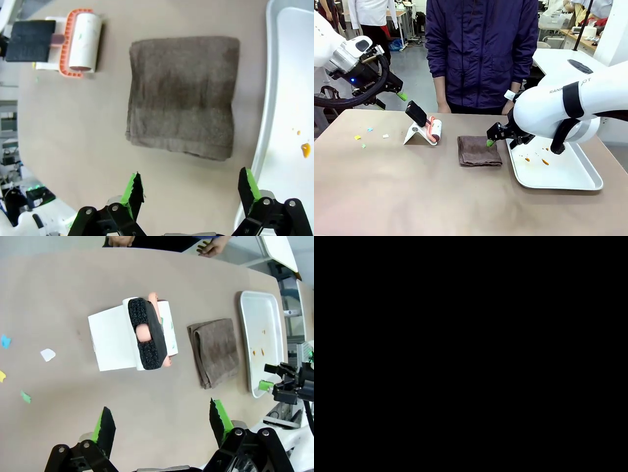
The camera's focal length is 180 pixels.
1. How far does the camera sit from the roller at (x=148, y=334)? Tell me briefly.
It's roughly 19.0 centimetres from the lens.
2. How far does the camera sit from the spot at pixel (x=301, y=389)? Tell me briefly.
It's roughly 30.4 centimetres from the lens.
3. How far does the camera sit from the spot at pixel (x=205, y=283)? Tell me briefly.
It's roughly 43.9 centimetres from the lens.
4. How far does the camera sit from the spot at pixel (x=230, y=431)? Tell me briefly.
It's roughly 9.3 centimetres from the lens.
